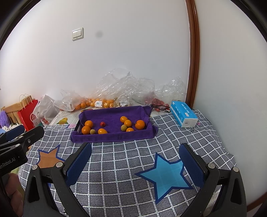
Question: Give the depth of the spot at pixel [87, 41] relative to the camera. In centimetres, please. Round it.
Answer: about 50 cm

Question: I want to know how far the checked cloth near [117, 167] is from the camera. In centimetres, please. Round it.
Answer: about 29 cm

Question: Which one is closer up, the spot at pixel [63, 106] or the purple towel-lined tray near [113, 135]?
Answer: the purple towel-lined tray near [113, 135]

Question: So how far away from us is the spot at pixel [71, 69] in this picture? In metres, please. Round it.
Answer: about 0.57 m

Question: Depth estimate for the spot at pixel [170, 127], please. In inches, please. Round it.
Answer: about 17 in

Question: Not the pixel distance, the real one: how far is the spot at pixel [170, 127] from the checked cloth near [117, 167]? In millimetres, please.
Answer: about 284 mm

